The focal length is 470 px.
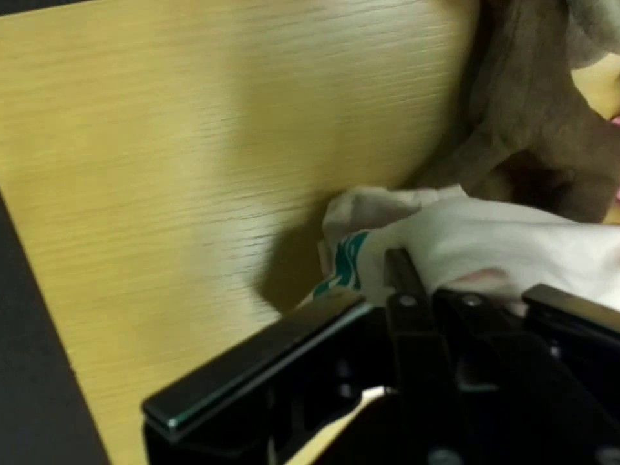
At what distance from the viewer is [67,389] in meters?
0.345

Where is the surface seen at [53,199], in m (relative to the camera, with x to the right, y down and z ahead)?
(-0.156, -0.020, 0.299)

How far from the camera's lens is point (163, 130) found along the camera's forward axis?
0.291 m

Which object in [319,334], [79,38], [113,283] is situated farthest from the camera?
[113,283]

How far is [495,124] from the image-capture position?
27.9 centimetres

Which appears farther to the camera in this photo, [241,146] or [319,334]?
[241,146]

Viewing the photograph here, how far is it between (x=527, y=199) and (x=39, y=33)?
1.011 feet

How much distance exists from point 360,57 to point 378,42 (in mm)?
14

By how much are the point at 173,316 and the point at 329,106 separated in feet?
0.570

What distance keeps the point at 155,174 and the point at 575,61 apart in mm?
265

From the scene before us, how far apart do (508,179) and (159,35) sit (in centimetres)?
23.0

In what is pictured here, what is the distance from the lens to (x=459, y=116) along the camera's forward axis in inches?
11.83

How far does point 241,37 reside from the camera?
27.9 centimetres

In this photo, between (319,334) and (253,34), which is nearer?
(319,334)

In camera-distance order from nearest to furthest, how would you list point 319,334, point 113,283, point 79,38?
1. point 319,334
2. point 79,38
3. point 113,283

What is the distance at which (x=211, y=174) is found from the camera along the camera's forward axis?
301 mm

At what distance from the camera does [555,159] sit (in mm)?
281

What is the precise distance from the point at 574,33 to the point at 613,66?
57 millimetres

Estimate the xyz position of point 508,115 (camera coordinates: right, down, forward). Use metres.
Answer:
(0.117, -0.069, 0.272)

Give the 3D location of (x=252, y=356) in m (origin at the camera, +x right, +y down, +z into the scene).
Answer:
(-0.012, 0.026, 0.101)

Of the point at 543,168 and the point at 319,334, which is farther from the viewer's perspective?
the point at 543,168

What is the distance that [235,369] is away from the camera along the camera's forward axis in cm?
9.6

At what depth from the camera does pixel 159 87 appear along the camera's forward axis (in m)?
0.284
